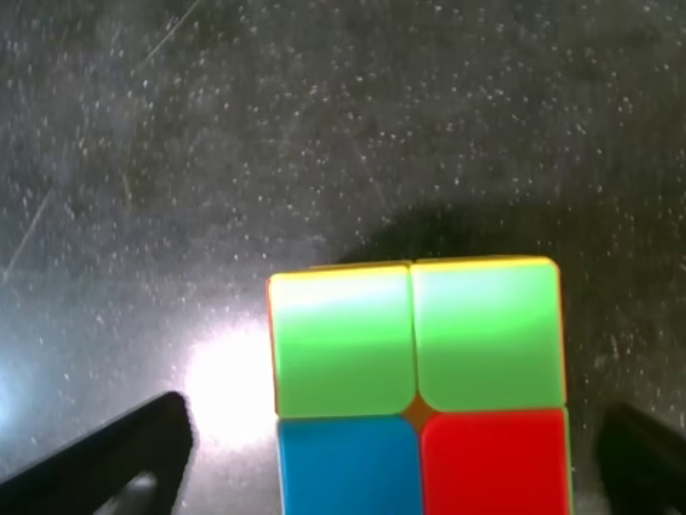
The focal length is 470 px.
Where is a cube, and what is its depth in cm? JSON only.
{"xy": [348, 458], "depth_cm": 7.9}
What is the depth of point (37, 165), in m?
0.14
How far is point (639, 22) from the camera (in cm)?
12.7
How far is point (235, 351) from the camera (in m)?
0.13
